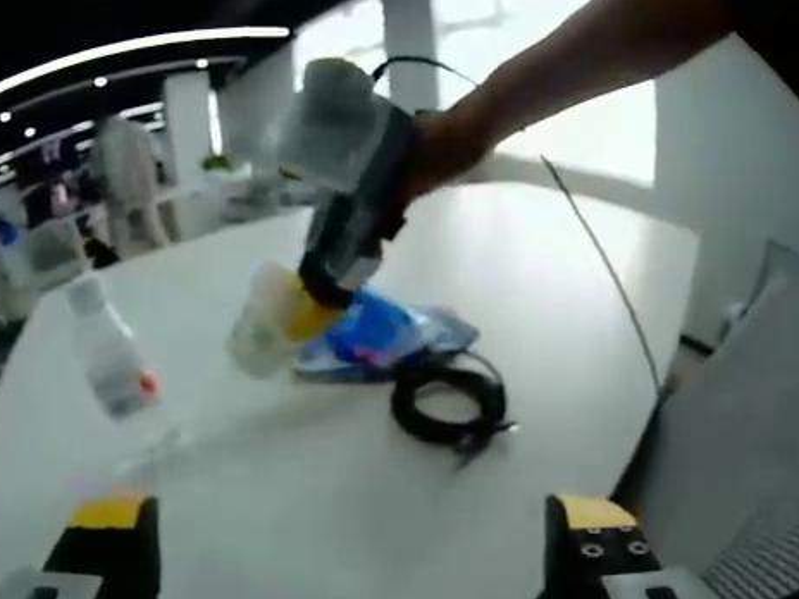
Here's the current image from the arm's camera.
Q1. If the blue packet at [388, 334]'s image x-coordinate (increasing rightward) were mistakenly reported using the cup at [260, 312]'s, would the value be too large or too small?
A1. too small

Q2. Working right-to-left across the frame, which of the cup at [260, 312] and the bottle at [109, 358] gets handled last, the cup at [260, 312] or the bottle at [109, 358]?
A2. the bottle

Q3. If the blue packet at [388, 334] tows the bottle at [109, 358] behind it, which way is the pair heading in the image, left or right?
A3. right

